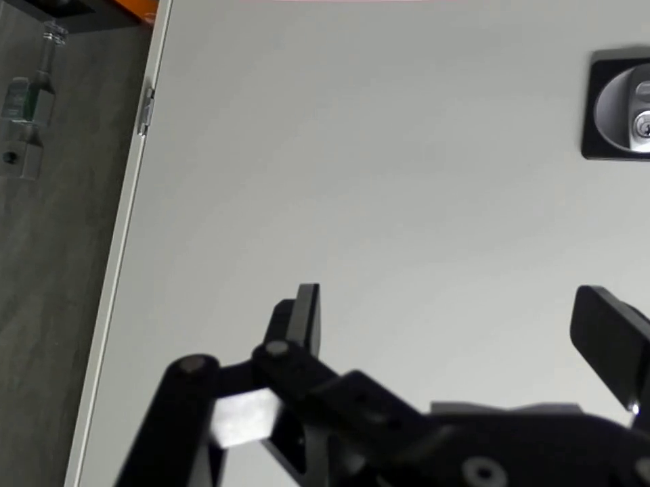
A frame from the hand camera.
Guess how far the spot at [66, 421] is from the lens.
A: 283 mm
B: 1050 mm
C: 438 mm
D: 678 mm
B
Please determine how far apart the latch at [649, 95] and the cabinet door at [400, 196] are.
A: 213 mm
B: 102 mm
A
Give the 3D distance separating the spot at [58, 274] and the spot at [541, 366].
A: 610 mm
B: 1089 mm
B
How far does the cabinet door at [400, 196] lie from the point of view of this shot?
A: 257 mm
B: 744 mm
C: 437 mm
C
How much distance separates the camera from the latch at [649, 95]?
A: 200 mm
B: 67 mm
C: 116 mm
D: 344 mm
D
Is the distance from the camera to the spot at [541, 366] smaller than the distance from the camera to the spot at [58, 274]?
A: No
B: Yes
B
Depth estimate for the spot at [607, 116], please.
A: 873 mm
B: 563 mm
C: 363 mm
C
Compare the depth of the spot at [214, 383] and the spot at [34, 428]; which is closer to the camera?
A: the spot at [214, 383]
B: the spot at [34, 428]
A
